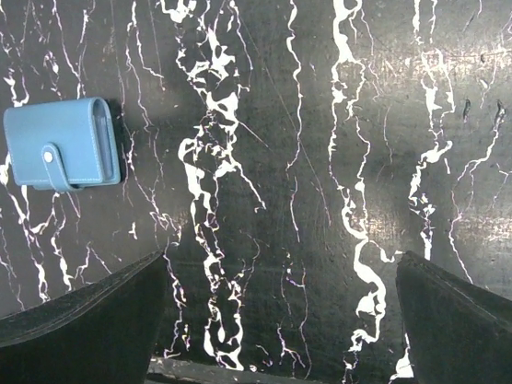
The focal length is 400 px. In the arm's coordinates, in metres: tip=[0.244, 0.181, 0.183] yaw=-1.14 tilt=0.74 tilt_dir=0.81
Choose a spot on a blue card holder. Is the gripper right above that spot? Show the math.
Blue card holder: at (62, 144)
Where the gripper would land: (351, 192)
Error right in the image ≈ -0.251 m
Error up in the image ≈ 0.035 m
Image right, in the arm's axes = (cos(yaw), sin(yaw)) = (cos(-1.14), sin(-1.14)) = (0.418, -0.909)
Image up, in the arm's axes = (-sin(yaw), cos(yaw)) = (0.909, 0.418)
Move = error right · image right + error up · image up = -0.251 · (0.418, -0.909) + 0.035 · (0.909, 0.418) = (-0.073, 0.243) m
New position = tip + move = (0.244, 0.181) + (-0.073, 0.243) = (0.171, 0.424) m
Length of the move = √((-0.073)² + 0.243²) = 0.254 m
Lined up (within 0.02 m)? 0.254 ≥ 0.02, so no
